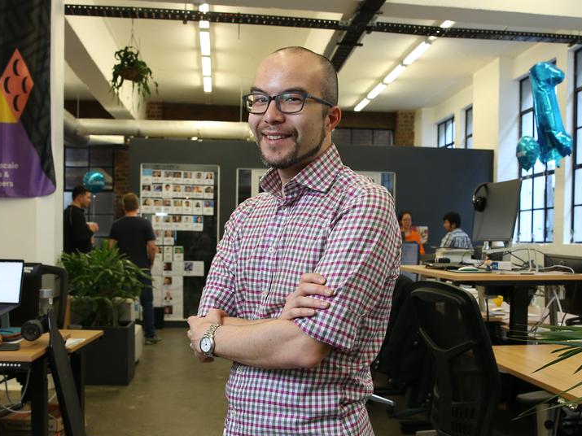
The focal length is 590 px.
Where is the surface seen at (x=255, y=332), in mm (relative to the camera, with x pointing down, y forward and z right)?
(207, 1073, -65)

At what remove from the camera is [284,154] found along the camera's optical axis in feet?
3.75

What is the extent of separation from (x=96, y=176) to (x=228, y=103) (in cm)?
353

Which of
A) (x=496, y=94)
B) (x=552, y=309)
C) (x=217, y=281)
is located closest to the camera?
(x=217, y=281)

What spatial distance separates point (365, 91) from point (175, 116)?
14.3 feet

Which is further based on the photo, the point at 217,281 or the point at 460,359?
the point at 460,359

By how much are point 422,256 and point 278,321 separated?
5.37 metres

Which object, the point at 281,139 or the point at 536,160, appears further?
the point at 536,160

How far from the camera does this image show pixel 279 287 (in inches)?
45.3

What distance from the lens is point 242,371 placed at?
1.13 meters

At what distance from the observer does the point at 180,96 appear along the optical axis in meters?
12.2

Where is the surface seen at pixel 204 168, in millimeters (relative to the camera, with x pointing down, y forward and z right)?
(-671, 8066, -1174)

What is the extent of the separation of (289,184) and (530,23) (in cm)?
552

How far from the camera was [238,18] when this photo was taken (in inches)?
220

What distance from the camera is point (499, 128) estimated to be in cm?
908

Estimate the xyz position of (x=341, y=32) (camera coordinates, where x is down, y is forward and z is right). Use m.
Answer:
(-2.06, 6.53, 0.56)

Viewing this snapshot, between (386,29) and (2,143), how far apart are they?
148 inches

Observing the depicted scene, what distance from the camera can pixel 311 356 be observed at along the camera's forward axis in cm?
102

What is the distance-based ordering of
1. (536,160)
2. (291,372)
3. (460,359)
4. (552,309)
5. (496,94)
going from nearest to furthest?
(291,372) < (460,359) < (552,309) < (536,160) < (496,94)

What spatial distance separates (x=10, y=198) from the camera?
14.9 ft

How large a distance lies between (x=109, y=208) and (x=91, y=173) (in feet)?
8.34

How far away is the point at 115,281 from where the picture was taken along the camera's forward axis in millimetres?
4817

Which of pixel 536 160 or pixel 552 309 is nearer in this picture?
pixel 552 309
